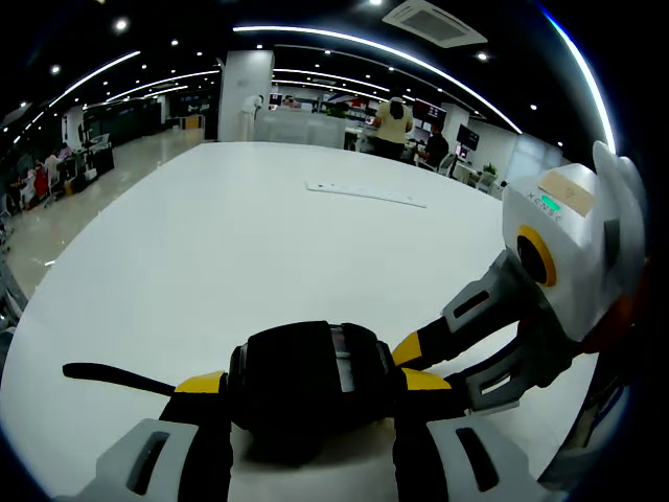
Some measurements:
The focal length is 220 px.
Prompt: Which is closer: point column 178, row 215, point column 381, row 177?
Response: point column 178, row 215

Prompt: Can you tell if point column 262, row 284 is closer to the camera than the tape measure near column 305, row 368? Write 1 for yes and 0 for no.
Response: 0

Prompt: Estimate the camera's range to point column 166, row 381. [cm] Number only.
Response: 11.9

Prompt: distance camera point column 212, row 261
[cm] Number only.
Response: 22.6

Prompt: Between point column 168, row 300 and point column 469, row 392, which is further from where the shot was taken?
Response: point column 168, row 300

Prompt: For the log: distance between the tape measure near column 305, row 368 and point column 469, row 392? [cm] Number only.
Response: 10.3

Prompt: Between point column 381, row 177 and point column 262, row 284, what's the distance? [cm] Number only.
Response: 53.0

